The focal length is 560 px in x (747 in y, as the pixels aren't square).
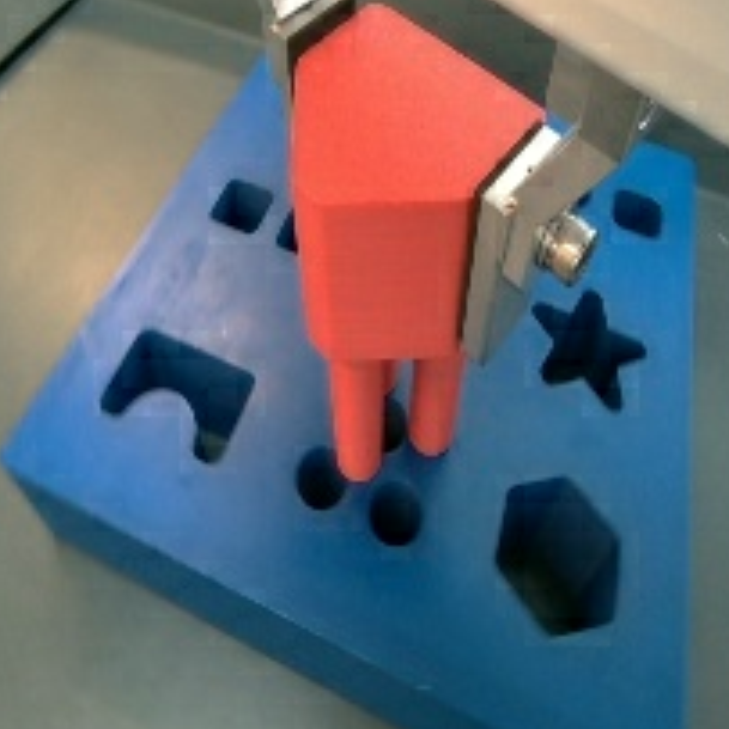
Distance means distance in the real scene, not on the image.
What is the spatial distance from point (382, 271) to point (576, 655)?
4.44 inches

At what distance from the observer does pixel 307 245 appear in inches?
4.69

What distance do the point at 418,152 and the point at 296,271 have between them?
0.418ft

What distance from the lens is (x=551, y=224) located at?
0.353ft

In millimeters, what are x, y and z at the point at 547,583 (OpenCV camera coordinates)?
(75, 67, 227)

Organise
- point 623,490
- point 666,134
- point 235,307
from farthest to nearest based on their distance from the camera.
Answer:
point 666,134 > point 235,307 > point 623,490

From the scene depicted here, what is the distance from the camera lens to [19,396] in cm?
26.1

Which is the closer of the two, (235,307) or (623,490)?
(623,490)

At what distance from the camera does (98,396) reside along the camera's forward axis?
0.669 ft

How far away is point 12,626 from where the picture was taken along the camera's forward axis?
0.215 m

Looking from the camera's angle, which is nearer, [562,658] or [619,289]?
[562,658]

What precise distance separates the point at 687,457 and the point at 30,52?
1.429ft

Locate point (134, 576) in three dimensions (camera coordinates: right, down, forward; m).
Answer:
(-0.089, 0.061, 0.217)

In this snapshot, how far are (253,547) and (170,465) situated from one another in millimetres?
38

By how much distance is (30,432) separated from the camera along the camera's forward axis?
19.7 cm

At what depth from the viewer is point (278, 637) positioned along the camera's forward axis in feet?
0.618

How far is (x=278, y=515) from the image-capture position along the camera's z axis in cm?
18.6

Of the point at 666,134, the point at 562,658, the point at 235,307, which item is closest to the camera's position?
the point at 562,658

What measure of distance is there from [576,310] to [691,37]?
179 mm

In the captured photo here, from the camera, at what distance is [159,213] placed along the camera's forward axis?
247mm

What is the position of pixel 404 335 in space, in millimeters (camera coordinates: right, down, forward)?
(9, -5, 131)

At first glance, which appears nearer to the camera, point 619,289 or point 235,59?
point 619,289

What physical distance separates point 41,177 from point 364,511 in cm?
26.5
